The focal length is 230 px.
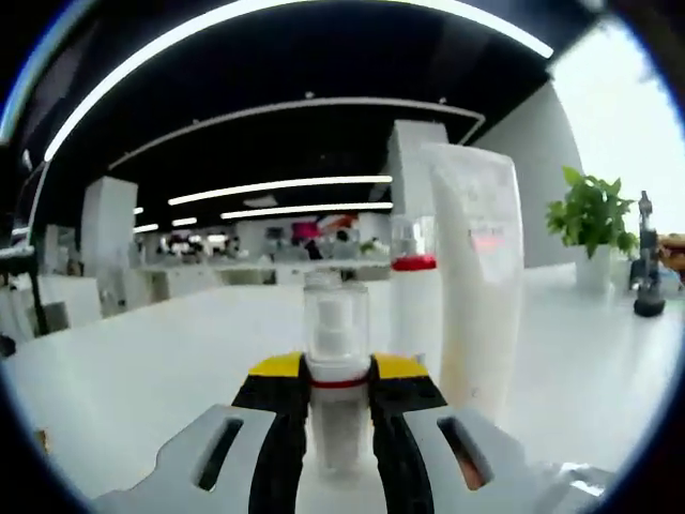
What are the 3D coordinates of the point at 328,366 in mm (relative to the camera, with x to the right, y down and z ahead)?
(-5, 45, 84)

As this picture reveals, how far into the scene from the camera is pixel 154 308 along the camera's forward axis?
1.562 ft

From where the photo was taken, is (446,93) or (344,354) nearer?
(344,354)

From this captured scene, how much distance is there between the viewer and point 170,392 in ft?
0.510

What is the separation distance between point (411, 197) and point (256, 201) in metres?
3.551

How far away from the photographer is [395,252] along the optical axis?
0.205m

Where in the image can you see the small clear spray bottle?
(336,369)

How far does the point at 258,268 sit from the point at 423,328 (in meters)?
2.527

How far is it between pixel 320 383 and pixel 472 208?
10.0cm

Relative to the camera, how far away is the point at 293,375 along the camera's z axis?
0.082 meters

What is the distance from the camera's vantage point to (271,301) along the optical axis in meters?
0.640

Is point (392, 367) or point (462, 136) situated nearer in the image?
point (392, 367)

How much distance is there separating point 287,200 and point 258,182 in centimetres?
81.3

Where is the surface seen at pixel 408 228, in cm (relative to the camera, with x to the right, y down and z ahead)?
(6.1, -2.5, 19.7)

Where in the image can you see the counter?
(139, 376)

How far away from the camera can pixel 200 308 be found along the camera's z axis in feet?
1.708

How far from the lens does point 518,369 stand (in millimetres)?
169

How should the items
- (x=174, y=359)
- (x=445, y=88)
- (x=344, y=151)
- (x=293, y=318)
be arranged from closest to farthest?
(x=174, y=359) < (x=293, y=318) < (x=445, y=88) < (x=344, y=151)

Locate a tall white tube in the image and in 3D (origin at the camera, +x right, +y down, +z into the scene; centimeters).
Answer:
(480, 289), at (6.1, 1.5, 8.6)

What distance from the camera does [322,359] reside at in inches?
3.42

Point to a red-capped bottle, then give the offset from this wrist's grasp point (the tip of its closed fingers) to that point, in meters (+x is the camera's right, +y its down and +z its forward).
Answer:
(412, 300), offset (0.049, -0.018, 0.054)
